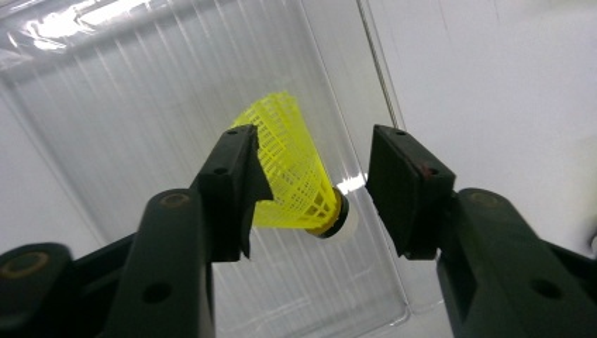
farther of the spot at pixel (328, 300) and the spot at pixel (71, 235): The spot at pixel (328, 300)
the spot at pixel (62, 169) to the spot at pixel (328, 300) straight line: 0.17 meters
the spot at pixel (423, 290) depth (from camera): 0.21 meters
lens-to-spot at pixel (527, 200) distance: 0.20 meters
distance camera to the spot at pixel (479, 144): 0.19 meters
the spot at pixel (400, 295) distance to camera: 0.21 meters
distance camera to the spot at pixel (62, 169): 0.16 meters
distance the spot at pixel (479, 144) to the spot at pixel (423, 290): 0.10 meters
